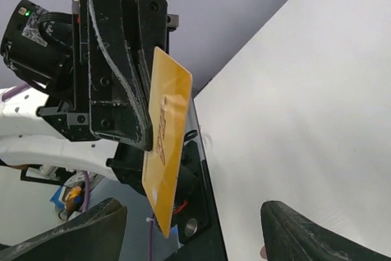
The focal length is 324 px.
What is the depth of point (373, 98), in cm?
36.1
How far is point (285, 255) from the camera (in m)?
0.109
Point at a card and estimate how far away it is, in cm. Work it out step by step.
Location: (166, 132)
Edges: (158, 222), (173, 60)
Size in pixels = sqrt((173 - 158)^2 + (222 - 60)^2) = 163 px
Physical size ≈ 8.3 cm
Depth = focal length * physical size / size in pixels = 324 * 8.3 / 163 = 16.5 cm
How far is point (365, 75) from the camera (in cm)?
38.4
